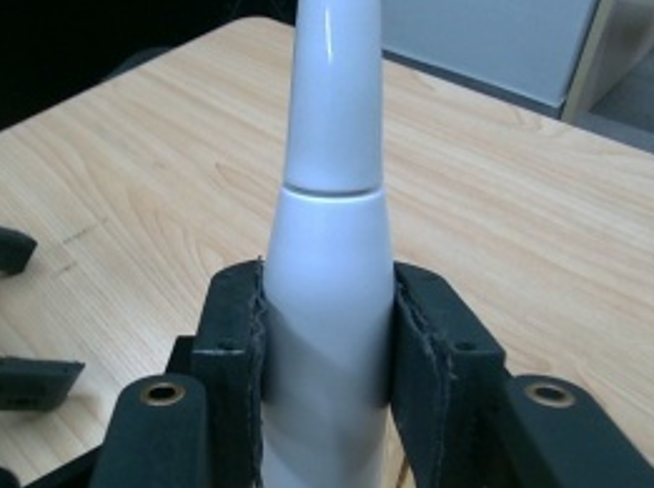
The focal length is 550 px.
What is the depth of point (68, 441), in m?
0.23
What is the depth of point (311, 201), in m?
0.09
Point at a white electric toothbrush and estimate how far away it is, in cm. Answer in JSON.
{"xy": [327, 271], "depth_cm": 8.7}
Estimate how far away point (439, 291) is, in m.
0.09
